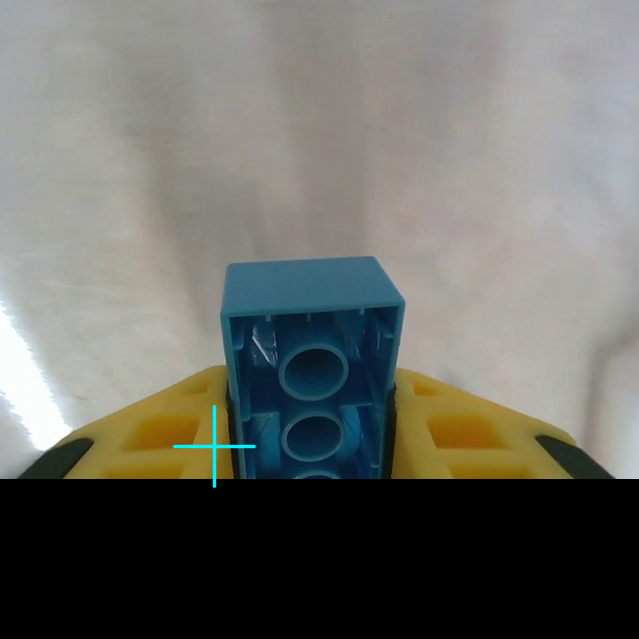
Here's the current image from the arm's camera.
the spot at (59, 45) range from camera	4 inches
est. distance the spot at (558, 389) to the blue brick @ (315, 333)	8 inches
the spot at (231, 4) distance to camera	4 inches
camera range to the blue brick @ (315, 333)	3 inches
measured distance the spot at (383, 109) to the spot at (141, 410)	4 inches
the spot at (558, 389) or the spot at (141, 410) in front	the spot at (141, 410)
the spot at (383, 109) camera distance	5 inches
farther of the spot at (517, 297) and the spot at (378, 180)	the spot at (517, 297)
